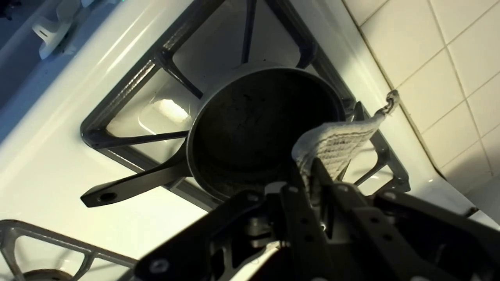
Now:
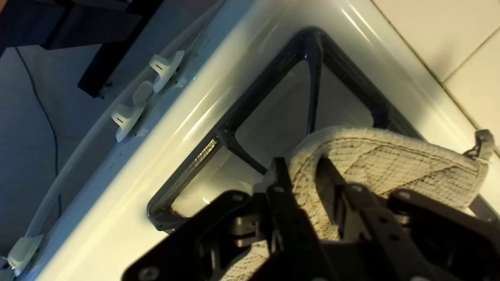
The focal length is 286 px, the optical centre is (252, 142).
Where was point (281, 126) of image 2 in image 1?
[217, 55]
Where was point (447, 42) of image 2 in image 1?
out of view
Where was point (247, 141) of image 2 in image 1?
[185, 68]
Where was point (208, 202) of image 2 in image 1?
[144, 127]
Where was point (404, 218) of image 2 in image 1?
on the gripper
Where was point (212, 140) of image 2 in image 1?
[150, 61]
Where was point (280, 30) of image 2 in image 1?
out of view
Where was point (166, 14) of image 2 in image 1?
out of view
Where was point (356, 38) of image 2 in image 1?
out of view
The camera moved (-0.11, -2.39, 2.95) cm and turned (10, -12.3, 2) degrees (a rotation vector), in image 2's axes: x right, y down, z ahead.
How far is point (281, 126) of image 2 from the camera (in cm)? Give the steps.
Match in image 1: (217, 55)
Lens distortion: small
Without the rotation = (217, 55) rotated by (-10, 12.3, -2) degrees = (277, 108)
Disparity in y = 108 - 126 = -18 px
Pixels from centre = 108 - 142 = -34 px
Depth = (focal length · move down - pixels from centre · move ahead) / disparity = (286 · (-2.39) - (-34) · 2.95) / (-18) = (-683.54 - (-100.3)) / (-18) = -583.24 / (-18) = 32.4 cm
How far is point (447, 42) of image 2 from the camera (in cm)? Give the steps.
Match in image 1: out of view, so can't triangulate
Estimated depth ≈ 27.2 cm
